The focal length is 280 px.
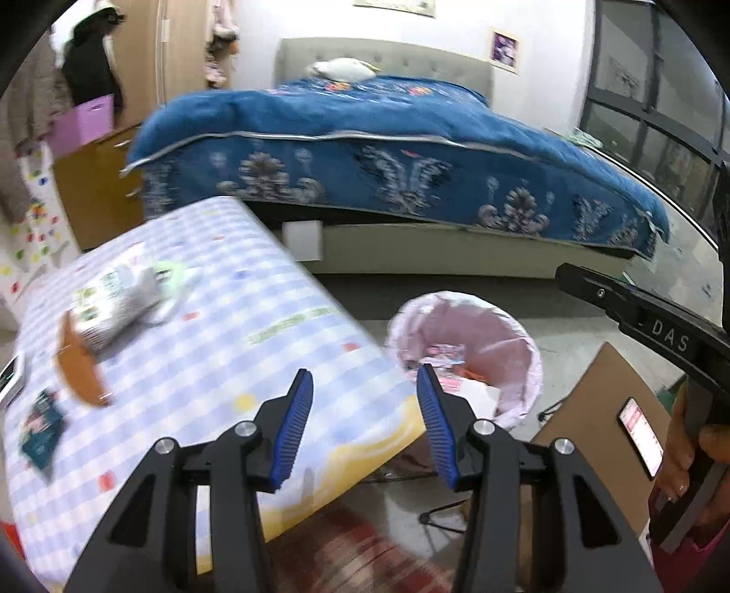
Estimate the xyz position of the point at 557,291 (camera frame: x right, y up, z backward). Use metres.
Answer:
(0.837, 0.071, -1.006)

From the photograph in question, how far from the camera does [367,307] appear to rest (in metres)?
0.85

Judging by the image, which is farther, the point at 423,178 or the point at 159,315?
the point at 423,178

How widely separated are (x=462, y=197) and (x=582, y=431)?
20.50 inches

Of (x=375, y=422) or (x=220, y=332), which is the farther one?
(x=220, y=332)

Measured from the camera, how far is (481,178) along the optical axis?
53.4 centimetres

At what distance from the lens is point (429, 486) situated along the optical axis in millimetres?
498

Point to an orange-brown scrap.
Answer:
(82, 370)

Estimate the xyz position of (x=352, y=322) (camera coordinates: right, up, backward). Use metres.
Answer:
(-0.011, -0.014, -0.266)

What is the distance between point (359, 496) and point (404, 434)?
0.42 meters

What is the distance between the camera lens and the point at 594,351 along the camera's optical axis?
783 mm

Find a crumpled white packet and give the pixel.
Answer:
(114, 300)

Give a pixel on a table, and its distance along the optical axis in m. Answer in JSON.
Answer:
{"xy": [219, 329], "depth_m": 0.221}

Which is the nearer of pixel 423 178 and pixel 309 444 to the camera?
pixel 309 444

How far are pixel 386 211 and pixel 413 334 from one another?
284mm

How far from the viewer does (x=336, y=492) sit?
14.7 cm

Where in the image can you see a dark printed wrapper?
(44,426)

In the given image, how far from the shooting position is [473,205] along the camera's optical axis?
585 mm

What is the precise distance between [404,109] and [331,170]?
0.655 ft

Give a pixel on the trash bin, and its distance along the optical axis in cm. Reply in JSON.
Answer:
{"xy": [515, 337], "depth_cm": 46.1}

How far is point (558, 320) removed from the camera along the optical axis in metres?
0.88

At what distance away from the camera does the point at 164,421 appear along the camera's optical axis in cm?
15.5
